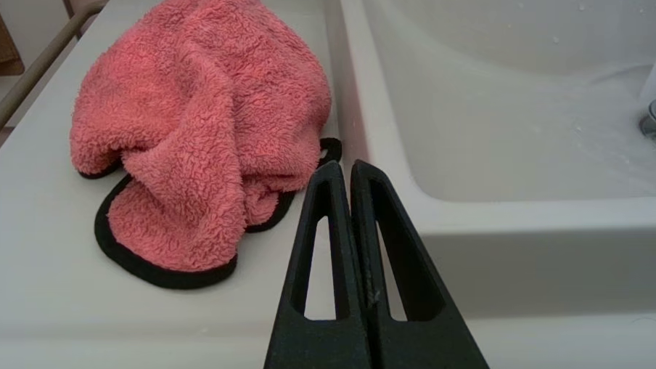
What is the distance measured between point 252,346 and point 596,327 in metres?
0.142

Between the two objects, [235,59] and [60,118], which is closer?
[235,59]

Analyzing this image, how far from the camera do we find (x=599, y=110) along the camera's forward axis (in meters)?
0.447

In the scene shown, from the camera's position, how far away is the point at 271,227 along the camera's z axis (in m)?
0.237

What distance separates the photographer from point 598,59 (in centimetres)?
47.8

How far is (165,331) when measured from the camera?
0.194 m

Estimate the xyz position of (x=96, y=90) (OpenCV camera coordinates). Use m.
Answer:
(-0.122, -0.049, 0.242)

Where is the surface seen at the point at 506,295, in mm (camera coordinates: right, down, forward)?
(72, 45, 192)

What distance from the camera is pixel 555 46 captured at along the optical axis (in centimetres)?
47.3

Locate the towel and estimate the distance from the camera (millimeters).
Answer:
(202, 112), 209 millimeters

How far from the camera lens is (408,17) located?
45.8 cm

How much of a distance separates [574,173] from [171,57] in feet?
1.018

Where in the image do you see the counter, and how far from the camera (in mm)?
[22, 309], 200 mm

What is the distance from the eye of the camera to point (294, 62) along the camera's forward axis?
0.252 m

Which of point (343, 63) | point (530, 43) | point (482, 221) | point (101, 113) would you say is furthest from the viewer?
point (530, 43)

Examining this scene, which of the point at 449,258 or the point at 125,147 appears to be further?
the point at 125,147

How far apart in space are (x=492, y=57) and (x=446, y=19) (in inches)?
2.40

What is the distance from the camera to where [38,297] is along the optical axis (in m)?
0.205

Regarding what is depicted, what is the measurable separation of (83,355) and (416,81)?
352 millimetres
